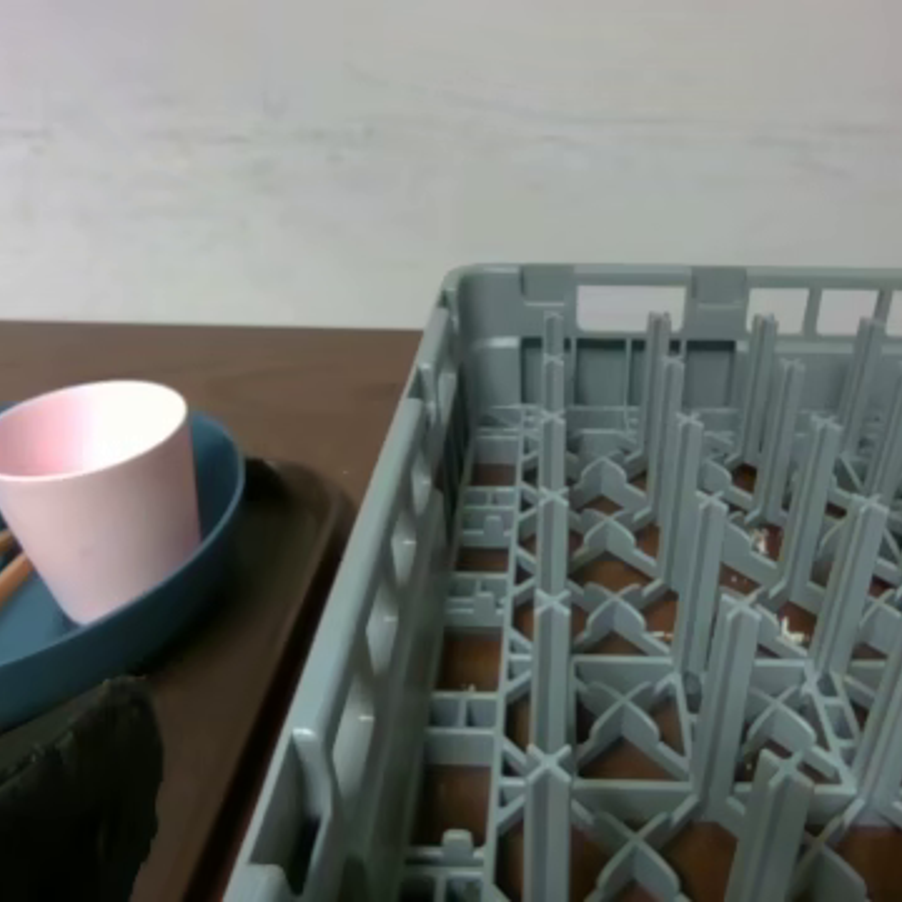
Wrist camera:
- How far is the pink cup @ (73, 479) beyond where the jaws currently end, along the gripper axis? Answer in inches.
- 7.0 inches
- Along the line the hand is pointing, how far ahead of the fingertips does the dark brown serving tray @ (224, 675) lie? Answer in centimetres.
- 17.6 centimetres
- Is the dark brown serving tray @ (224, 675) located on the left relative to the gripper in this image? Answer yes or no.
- yes
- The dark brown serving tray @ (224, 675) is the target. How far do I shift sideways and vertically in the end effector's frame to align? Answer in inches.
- left: 4.8 inches; down: 5.5 inches
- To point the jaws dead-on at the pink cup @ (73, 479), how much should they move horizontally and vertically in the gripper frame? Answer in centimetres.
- left: 16.2 centimetres; down: 5.6 centimetres
